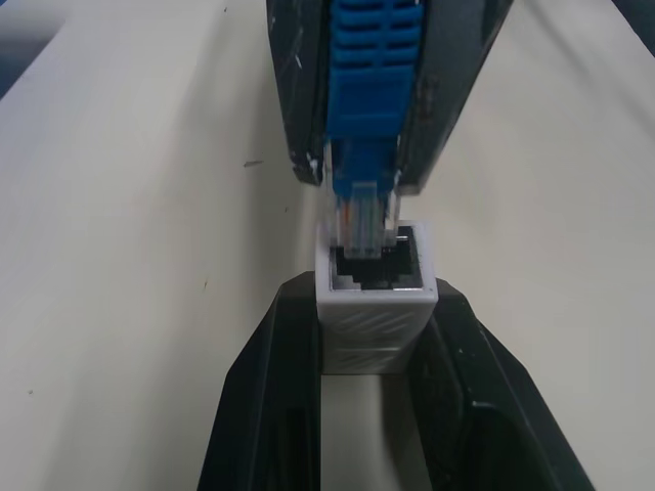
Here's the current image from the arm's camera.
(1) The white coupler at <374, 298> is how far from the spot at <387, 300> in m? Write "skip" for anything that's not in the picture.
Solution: About 0.002 m
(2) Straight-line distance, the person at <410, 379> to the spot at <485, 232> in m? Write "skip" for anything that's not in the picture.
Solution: skip
